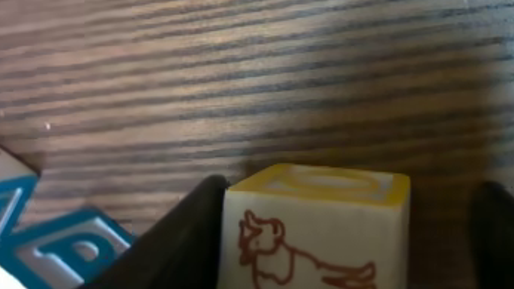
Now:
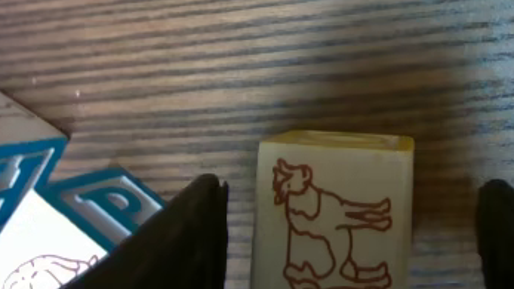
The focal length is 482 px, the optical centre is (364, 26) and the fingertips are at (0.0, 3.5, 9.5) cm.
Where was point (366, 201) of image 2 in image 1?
[347, 265]
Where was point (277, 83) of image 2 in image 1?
[264, 111]
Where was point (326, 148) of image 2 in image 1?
[301, 200]
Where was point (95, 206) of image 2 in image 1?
[57, 260]
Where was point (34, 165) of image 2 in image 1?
out of view
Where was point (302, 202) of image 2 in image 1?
[272, 263]
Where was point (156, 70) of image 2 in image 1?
[132, 98]
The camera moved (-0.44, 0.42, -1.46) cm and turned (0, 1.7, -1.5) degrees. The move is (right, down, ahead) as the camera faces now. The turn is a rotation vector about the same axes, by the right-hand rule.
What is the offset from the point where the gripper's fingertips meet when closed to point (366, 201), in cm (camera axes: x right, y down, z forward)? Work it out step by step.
Match in image 1: (347, 265)
Lens distortion: small
Corrected for the turn = (347, 265) rotated by (0, -1.7, 1.5) degrees = (326, 265)
Shift in y = 265 - 201 = 64 px
Pixels from centre = 265 - 26 = 239 px
Depth = (focal length × move down - pixels from centre × move ahead) / shift = (482 × 0.42 - 239 × (-1.46)) / 64 = (202.44 - (-348.94)) / 64 = 551.38 / 64 = 8.6 cm
Right of the camera = (x - centre x) × depth / focal length = (366 - 364) × 8.6 / 482 = 0.0 cm
Down from the camera = (y - centre y) × depth / focal length = (201 - 26) × 8.6 / 482 = 3.1 cm
From the fingertips = (right, down, depth) - fingertips = (0.0, 3.1, 8.6) - (0.0, 3.5, 9.5) = (0.0, -0.4, -0.9) cm
Would the fingertips close on that exact spot? yes
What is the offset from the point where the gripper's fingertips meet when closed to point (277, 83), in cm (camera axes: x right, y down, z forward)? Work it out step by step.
Match in image 1: (264, 111)
Lens distortion: small
Corrected for the turn = (264, 111) rotated by (0, -1.7, 1.5) degrees = (247, 109)
Shift in x = 247 - 277 = -30 px
Pixels from centre = 247 - 364 = -117 px
Depth = (focal length × move right - pixels from centre × move ahead) / shift = (482 × (-0.44) - (-117) × (-1.46)) / (-30) = (-212.08 - 170.82) / (-30) = -382.9 / (-30) = 12.8 cm
Right of the camera = (x - centre x) × depth / focal length = (277 - 364) × 12.8 / 482 = -2.3 cm
Down from the camera = (y - centre y) × depth / focal length = (83 - 26) × 12.8 / 482 = 1.5 cm
From the fingertips = (right, down, depth) - fingertips = (-2.3, 1.5, 12.8) - (0.0, 3.5, 9.5) = (-2.3, -2.0, 3.3) cm
Would the fingertips close on that exact spot? no
